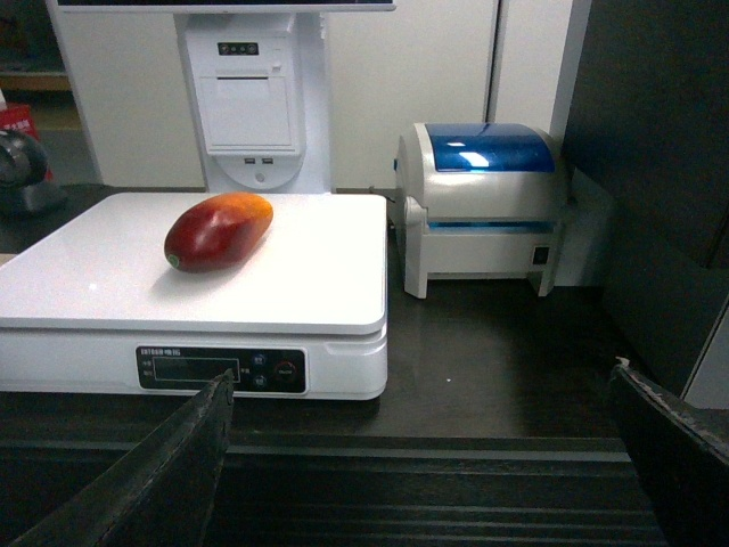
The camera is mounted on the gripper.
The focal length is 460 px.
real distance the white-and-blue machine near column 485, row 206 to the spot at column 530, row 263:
0.089 metres
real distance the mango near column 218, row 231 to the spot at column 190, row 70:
0.298 metres
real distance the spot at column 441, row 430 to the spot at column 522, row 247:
0.233 metres
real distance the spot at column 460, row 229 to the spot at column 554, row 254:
0.110 metres
